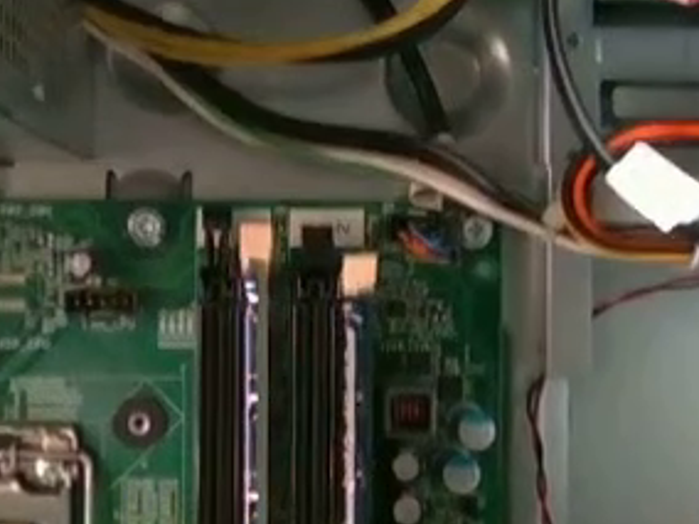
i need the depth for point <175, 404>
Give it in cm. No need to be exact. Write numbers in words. twenty-one centimetres
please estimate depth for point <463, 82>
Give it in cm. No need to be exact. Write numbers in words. twenty-three centimetres
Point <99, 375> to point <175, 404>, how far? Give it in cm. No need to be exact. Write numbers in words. two centimetres
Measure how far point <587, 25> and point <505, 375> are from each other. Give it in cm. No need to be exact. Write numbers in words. eight centimetres
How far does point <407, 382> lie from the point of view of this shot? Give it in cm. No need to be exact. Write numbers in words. twenty-two centimetres
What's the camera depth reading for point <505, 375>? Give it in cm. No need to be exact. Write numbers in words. twenty-three centimetres
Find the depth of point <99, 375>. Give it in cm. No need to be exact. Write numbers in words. twenty-one centimetres
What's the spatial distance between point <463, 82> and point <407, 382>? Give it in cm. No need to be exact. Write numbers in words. seven centimetres
